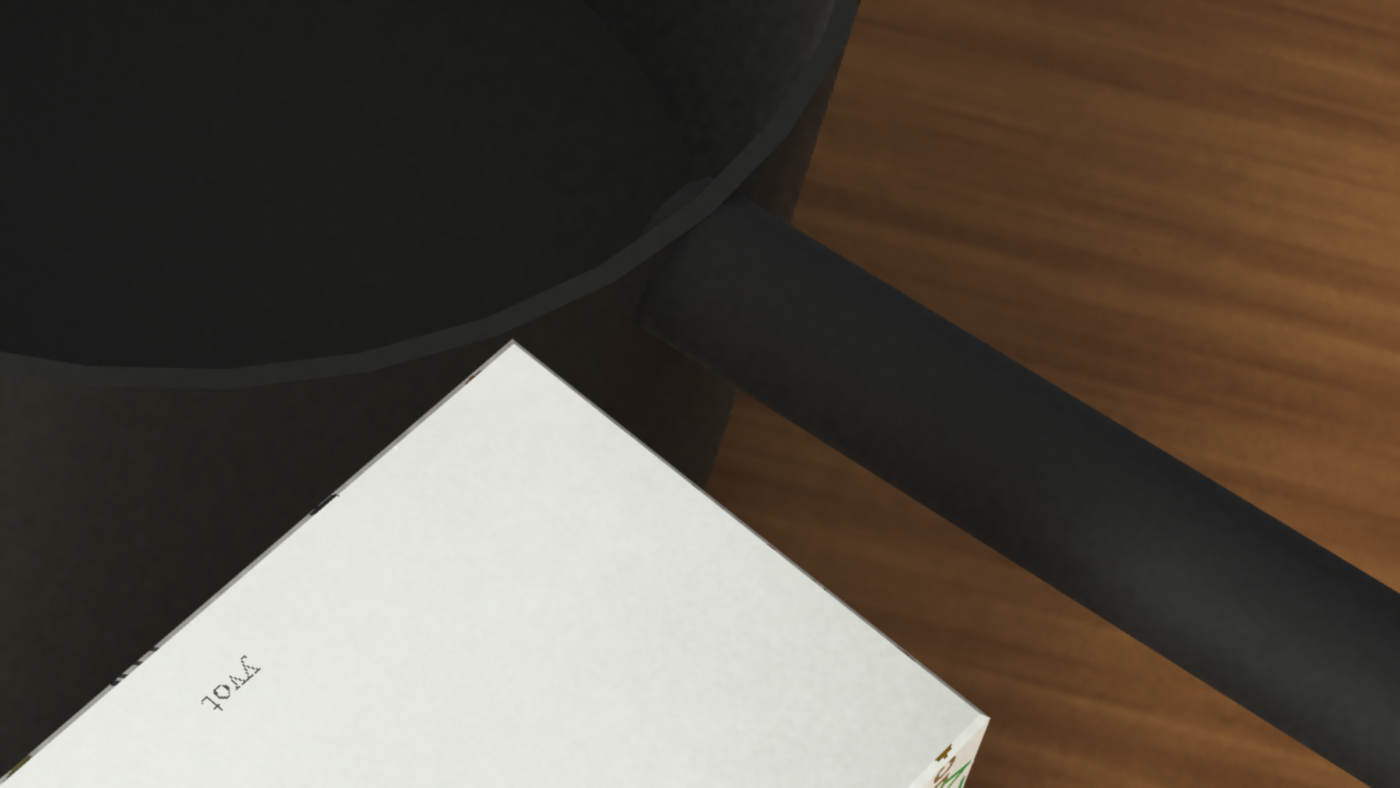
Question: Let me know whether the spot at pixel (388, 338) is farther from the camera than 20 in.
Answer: yep

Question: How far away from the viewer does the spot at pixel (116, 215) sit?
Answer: 26.3 in

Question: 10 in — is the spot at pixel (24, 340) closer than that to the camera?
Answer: nope

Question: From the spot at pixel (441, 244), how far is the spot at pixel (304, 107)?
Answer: 1.3 in

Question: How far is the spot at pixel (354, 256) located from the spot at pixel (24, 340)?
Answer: 2.1 in

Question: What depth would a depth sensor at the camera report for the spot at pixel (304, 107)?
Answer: 27.0 in

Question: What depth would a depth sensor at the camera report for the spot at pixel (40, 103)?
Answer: 26.7 in

